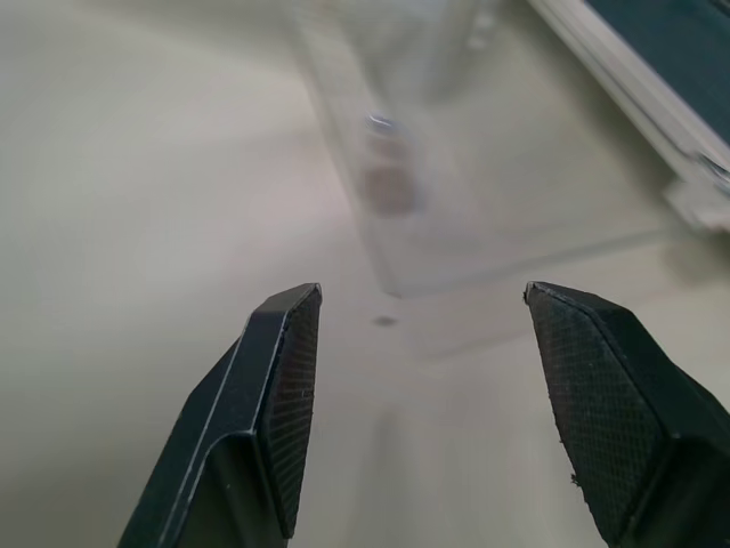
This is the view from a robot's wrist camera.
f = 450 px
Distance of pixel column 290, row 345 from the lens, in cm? 7.3 centimetres
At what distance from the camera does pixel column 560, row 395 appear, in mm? 85 millimetres
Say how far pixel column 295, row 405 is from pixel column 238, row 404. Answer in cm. 1.3 centimetres
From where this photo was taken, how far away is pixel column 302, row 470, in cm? 7.7 centimetres
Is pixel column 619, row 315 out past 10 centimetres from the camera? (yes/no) No
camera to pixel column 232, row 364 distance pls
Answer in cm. 6.8 centimetres
